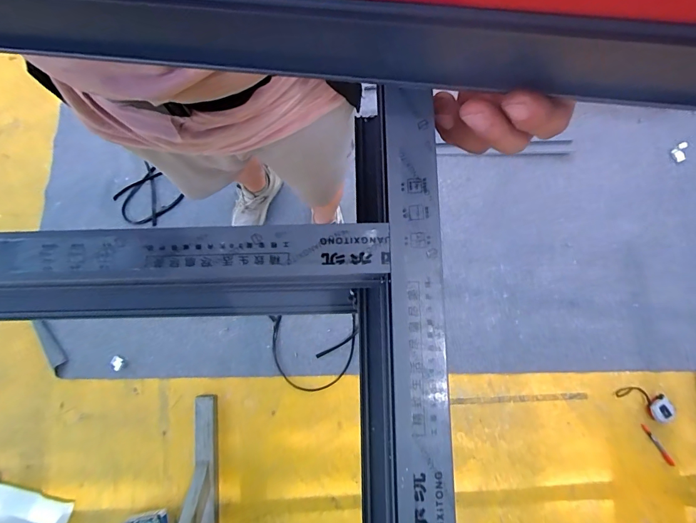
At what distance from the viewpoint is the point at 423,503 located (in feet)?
0.580

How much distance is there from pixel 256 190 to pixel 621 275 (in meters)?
1.214

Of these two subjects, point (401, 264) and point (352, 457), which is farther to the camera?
point (352, 457)

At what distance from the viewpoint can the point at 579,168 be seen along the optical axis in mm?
1319

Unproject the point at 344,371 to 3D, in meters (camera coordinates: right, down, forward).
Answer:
(-0.010, 0.349, 1.245)

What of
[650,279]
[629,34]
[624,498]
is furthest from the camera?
[650,279]

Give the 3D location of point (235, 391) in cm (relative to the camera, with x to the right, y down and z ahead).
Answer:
(-35.7, 41.5, 125.2)

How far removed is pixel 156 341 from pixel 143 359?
7.8 centimetres

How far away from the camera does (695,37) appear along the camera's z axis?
16.3cm

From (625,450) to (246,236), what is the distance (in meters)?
1.416

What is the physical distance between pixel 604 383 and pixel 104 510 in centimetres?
151.9

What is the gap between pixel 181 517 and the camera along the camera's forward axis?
39.62 inches

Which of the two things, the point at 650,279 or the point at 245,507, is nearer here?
the point at 245,507

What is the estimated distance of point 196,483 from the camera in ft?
3.552

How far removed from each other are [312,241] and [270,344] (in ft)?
3.699

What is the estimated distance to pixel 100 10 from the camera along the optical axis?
18.3 cm

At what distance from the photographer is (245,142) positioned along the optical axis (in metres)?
0.485

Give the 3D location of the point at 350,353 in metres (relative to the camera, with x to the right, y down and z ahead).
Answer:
(0.008, 0.294, 1.248)

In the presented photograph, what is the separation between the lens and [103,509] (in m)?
1.117

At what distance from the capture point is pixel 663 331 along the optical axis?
4.015 ft

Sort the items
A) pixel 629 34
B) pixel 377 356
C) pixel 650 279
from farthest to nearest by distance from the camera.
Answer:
pixel 650 279
pixel 377 356
pixel 629 34

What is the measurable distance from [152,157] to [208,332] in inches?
30.07
